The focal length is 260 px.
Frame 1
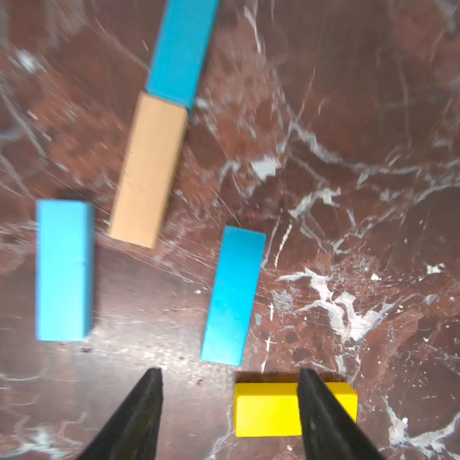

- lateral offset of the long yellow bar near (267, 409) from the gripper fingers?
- 26 mm right.
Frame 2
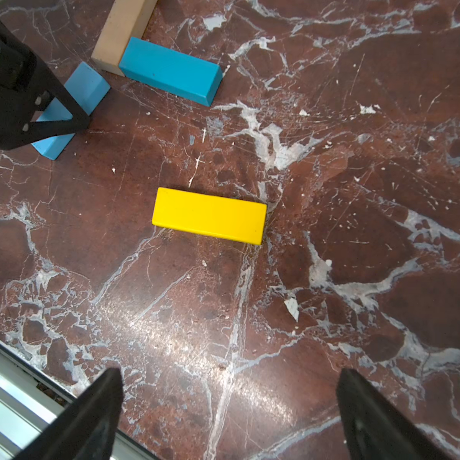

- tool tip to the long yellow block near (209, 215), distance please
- Roughly 128 mm.
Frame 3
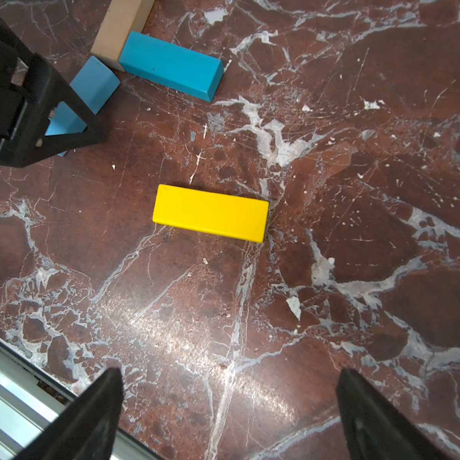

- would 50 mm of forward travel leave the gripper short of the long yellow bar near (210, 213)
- Yes.
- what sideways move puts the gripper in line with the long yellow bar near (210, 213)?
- 17 mm left.
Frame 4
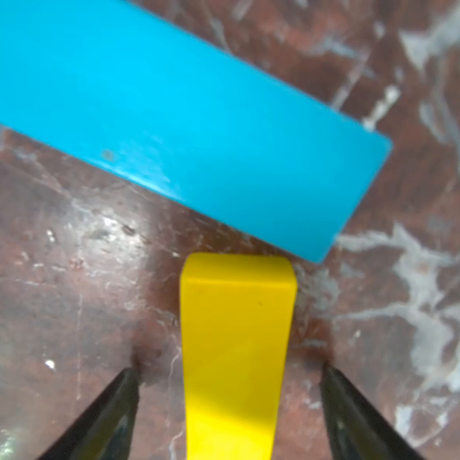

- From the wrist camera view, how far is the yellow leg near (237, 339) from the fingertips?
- Roughly 33 mm.
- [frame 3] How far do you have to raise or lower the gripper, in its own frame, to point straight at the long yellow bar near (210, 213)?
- 8 mm up.
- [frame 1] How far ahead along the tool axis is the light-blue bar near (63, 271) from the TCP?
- Roughly 77 mm.
